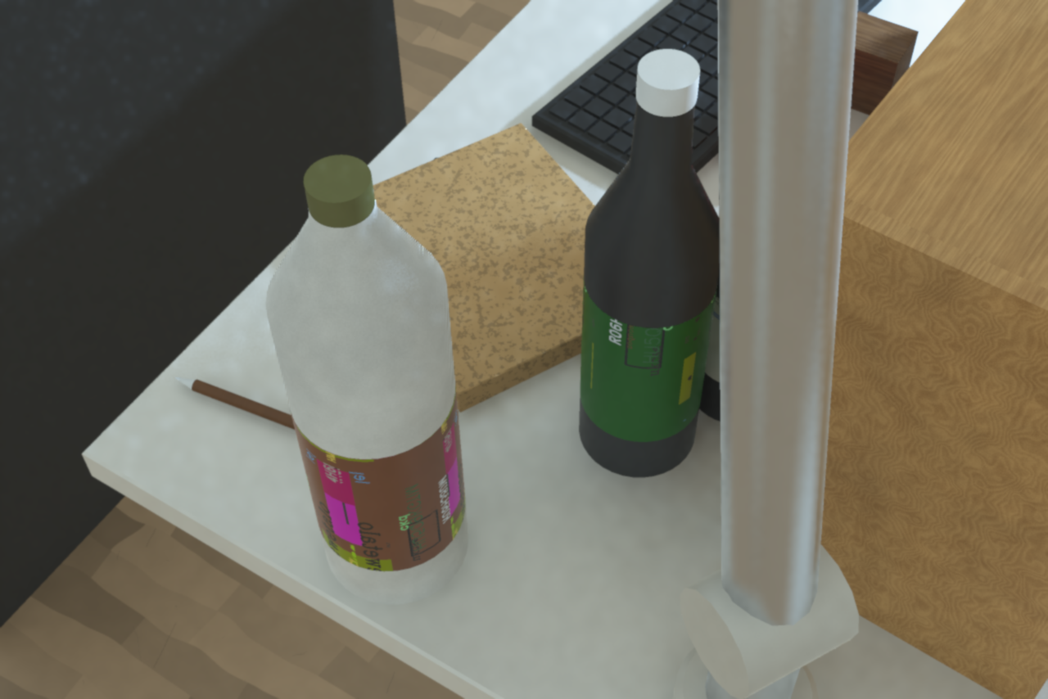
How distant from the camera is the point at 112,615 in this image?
1.535 meters

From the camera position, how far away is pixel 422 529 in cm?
77.4

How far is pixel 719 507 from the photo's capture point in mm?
868

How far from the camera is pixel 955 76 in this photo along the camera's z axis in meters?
0.668

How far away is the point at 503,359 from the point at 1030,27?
15.21 inches

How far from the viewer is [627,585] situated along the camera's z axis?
2.740 feet

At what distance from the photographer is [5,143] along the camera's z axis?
1.228 meters

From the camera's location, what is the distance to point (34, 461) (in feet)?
4.773

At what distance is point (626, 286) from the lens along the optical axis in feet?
2.440

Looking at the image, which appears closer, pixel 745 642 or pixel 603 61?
pixel 745 642

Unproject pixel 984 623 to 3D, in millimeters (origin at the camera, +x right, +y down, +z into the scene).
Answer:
(249, 148, 750)

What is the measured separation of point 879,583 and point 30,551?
41.03 inches

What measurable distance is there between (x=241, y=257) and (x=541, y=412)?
2.647ft

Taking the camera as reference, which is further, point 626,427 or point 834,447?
point 626,427

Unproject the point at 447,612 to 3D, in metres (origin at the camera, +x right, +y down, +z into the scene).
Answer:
(-0.045, 0.156, 0.826)

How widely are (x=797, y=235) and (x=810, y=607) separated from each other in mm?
231

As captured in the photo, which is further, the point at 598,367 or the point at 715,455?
the point at 715,455

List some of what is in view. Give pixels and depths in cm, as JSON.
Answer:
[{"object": "box", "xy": [499, 255], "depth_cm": 97.4}]
